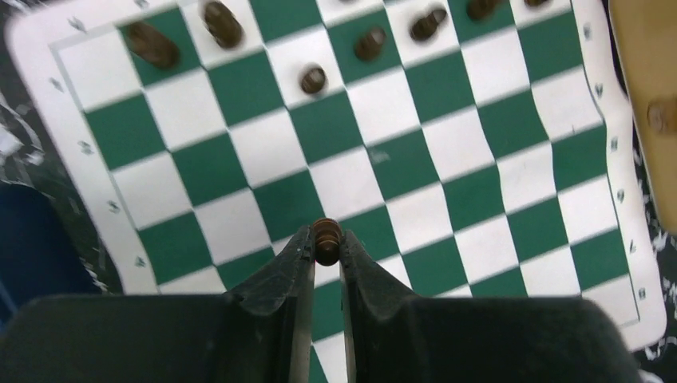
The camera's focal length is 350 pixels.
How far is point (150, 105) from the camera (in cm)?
19.8
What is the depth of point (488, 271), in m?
0.229
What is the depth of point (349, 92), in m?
0.205
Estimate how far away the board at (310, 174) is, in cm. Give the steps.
True span ≈ 35.6 cm
Edge pixels: (70, 174), (634, 174)
Apparent span = 634 - 70 = 564 px
Depth = focal length × true span / apparent span = 350 × 35.6 / 564 = 22.1 cm
